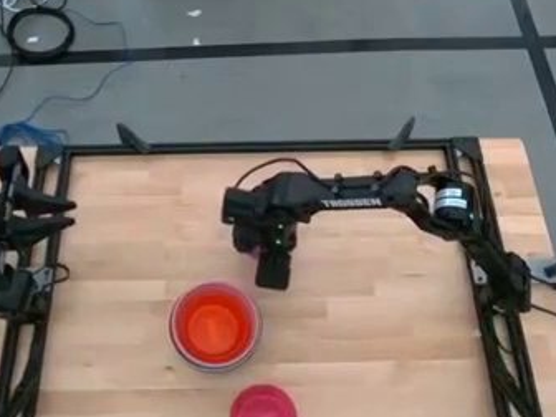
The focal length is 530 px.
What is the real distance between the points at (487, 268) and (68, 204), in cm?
66.6
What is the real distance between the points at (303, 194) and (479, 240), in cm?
27.5
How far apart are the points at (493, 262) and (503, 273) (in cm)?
4.8
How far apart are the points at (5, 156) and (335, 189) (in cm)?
45.5
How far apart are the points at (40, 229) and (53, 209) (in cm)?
4.4
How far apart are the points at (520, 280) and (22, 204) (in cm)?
80.0
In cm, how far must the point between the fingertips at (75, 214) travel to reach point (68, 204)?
1.5
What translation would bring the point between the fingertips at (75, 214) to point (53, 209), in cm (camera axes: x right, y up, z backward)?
-3.2, 0.7, -1.1
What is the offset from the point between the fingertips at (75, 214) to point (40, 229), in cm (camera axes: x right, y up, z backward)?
-3.4, -1.9, 2.5
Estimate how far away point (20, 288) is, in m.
0.920
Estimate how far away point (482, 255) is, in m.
0.841
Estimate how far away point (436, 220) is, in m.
0.735
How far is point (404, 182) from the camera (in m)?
0.742
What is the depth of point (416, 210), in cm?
74.5
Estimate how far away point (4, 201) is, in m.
0.654
